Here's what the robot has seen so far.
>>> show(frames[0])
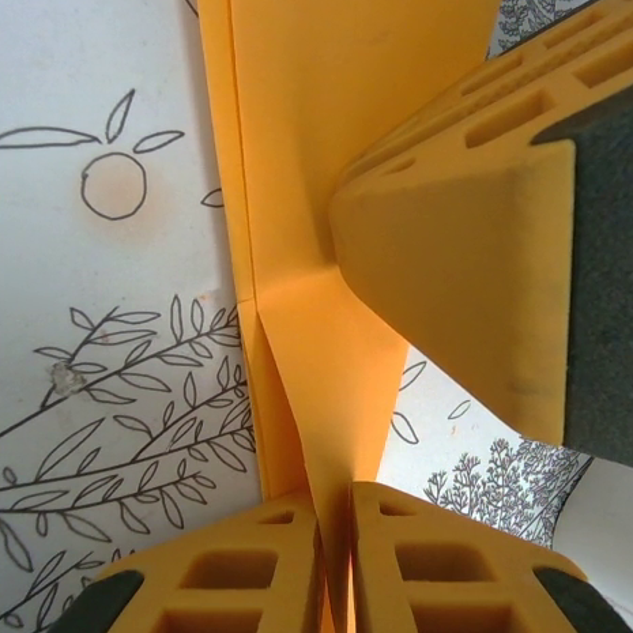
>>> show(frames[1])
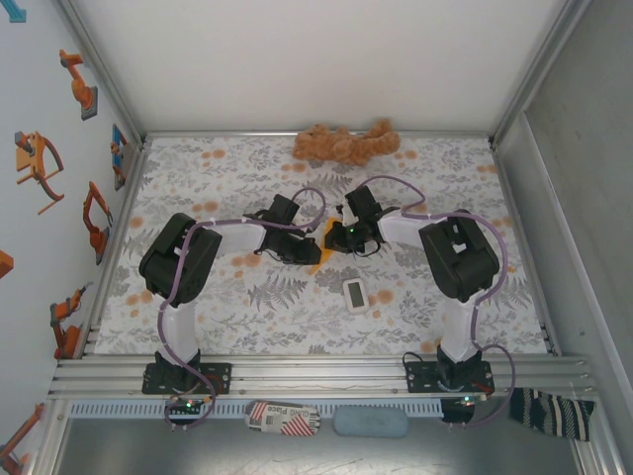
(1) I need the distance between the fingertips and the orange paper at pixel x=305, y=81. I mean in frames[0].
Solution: 2.8 in
